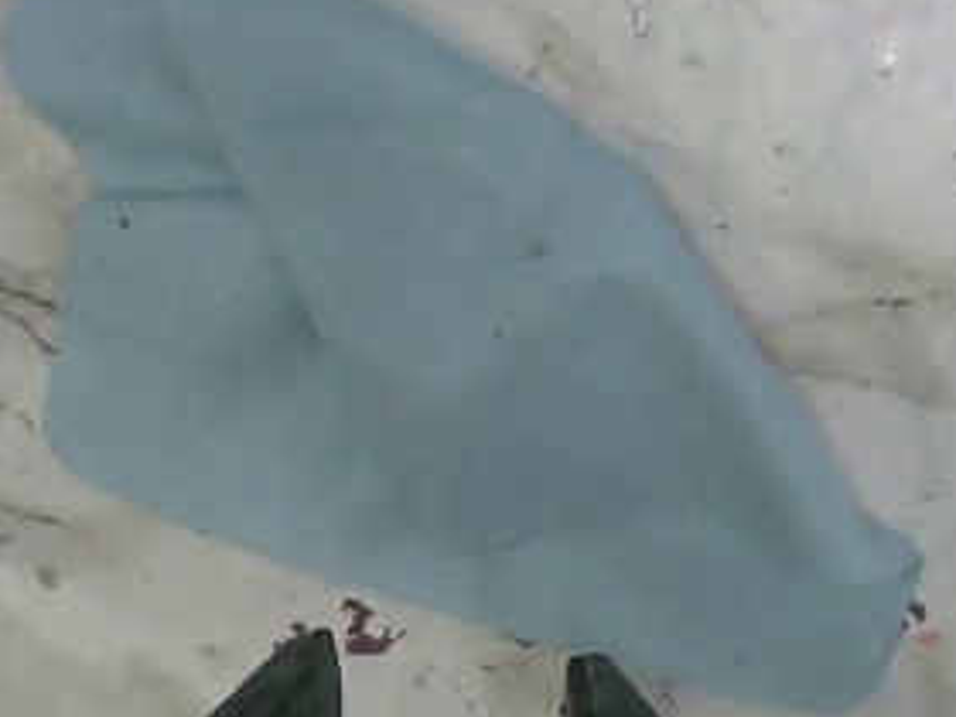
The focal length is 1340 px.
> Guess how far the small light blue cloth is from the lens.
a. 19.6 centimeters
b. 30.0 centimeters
a.
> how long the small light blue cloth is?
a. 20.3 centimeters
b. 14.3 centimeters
b.
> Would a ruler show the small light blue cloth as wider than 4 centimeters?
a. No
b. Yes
b.
